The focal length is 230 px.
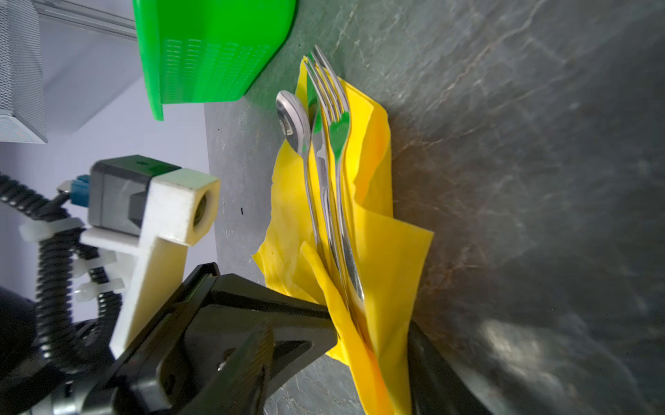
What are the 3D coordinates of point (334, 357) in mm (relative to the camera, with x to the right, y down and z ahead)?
(-2, 98, 154)

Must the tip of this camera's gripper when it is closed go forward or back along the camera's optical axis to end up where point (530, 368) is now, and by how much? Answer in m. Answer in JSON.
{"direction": "back", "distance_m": 0.020}

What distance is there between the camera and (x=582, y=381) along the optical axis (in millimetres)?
65

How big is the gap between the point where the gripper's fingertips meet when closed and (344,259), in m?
0.050

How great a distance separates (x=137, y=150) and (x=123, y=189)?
613mm

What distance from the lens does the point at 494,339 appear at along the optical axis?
83 mm

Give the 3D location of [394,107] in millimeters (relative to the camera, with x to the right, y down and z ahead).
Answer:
(28, -41, 111)

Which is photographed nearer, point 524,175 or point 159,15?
point 524,175

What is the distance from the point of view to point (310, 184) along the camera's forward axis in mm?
175

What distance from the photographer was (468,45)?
0.084 meters

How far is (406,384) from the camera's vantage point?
85 mm

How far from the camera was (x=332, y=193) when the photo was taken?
0.151m

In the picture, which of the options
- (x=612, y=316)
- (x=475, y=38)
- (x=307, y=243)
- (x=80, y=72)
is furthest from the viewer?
(x=80, y=72)

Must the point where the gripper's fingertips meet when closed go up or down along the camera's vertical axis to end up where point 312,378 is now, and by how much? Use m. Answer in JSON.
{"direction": "down", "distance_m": 0.093}

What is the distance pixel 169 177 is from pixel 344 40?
0.118 meters

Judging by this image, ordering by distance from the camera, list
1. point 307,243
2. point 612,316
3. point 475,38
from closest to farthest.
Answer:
point 612,316 → point 475,38 → point 307,243

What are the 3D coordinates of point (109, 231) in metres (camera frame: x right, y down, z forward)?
(-0.106, 0.014, 0.108)

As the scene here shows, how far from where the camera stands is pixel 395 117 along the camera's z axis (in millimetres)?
112

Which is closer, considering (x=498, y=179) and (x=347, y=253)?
(x=498, y=179)

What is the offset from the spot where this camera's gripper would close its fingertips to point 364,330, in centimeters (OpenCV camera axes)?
(1.6, 1.6, 3.3)

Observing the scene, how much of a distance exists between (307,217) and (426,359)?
125 mm

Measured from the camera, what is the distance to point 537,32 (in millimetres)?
68

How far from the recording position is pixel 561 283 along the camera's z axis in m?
0.067

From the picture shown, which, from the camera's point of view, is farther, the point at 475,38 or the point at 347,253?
the point at 347,253

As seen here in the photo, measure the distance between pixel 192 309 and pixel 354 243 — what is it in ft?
0.320
